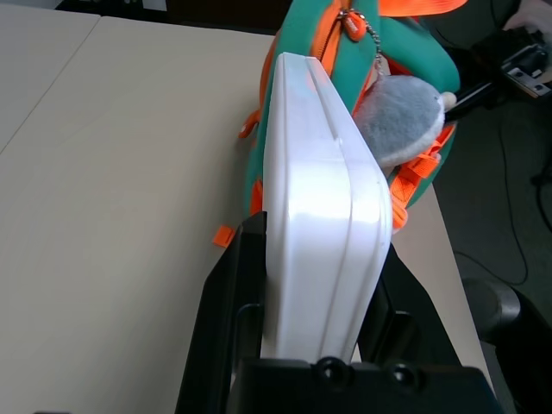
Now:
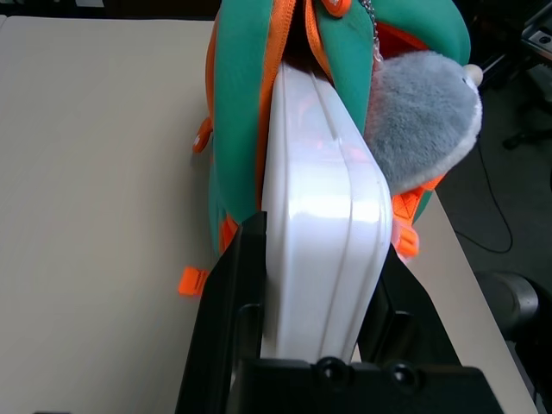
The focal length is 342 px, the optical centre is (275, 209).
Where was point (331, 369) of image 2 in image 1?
on the gripper
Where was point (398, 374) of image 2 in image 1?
on the gripper
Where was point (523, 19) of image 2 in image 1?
[503, 58]
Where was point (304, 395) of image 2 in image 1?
on the gripper
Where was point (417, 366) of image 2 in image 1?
on the gripper
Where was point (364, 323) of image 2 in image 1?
on the gripper
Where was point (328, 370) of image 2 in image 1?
on the gripper
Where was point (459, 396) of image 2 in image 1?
on the gripper
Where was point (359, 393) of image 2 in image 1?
on the gripper
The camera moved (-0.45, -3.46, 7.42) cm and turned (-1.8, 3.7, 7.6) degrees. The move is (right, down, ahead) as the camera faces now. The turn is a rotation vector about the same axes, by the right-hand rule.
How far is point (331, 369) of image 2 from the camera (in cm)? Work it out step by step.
Match in image 1: it moves with the camera, so can't triangulate
Estimated depth ≈ 6.3 cm
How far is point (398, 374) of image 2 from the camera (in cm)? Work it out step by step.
Match in image 1: it moves with the camera, so can't triangulate
Estimated depth ≈ 6.3 cm
